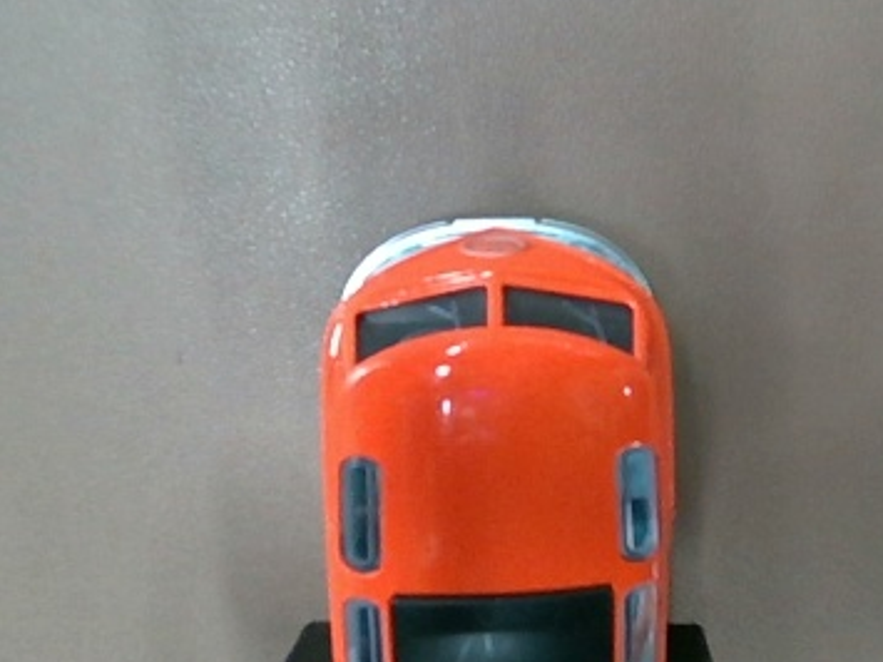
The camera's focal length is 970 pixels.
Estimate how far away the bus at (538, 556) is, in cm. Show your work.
Actual size: about 4.4 cm
Opposite edges: (327, 556), (667, 556)
Apparent size = 667 - 327 = 340 px
Depth = focal length * actual size / apparent size = 970 * 4.4 / 340 = 12.6 cm
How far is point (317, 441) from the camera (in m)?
0.166
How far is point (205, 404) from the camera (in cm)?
16.4
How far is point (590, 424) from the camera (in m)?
0.121
